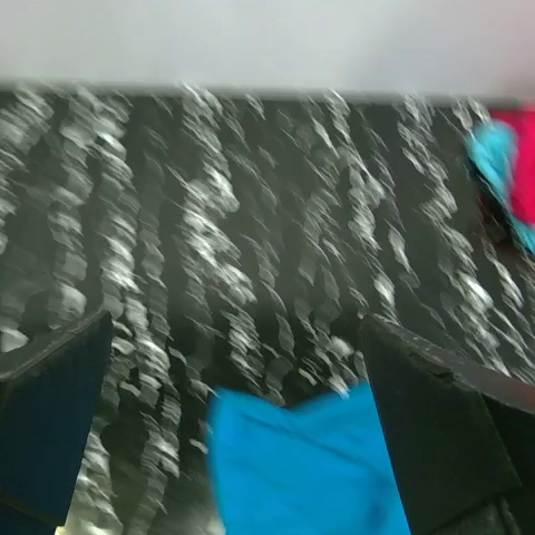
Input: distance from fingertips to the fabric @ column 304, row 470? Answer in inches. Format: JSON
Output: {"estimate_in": 12.9}
